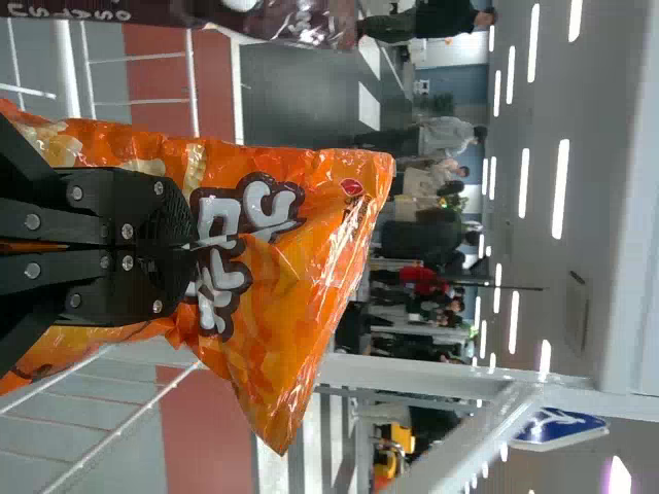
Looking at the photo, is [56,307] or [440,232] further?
[440,232]

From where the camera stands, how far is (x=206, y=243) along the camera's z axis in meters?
0.195

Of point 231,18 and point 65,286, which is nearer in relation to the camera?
point 65,286

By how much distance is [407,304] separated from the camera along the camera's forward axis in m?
5.190

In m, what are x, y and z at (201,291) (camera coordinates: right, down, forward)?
(-0.065, 0.023, 0.198)

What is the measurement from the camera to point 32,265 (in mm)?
96

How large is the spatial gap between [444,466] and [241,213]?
14.7cm

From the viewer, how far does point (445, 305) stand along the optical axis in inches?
200.18

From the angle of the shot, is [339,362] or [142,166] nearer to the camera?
[142,166]

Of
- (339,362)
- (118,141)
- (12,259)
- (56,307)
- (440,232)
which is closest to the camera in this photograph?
(12,259)

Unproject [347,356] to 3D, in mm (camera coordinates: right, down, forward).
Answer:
(9, 73, 263)

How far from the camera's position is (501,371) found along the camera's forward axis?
24.4 cm

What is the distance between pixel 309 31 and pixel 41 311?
19.5 centimetres

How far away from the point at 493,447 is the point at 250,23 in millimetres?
246

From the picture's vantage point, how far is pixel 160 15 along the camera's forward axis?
20.3cm

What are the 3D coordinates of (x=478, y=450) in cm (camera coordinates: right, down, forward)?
(6.4, 9.1, 17.8)

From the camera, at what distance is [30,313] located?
0.105 meters

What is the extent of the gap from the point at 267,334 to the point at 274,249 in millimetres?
42

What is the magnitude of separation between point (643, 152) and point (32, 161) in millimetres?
246

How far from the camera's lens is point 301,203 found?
0.698 ft

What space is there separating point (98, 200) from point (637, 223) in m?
0.237

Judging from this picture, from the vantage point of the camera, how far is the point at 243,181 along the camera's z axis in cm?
20.9

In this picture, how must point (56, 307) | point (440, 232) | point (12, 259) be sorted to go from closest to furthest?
point (12, 259) < point (56, 307) < point (440, 232)
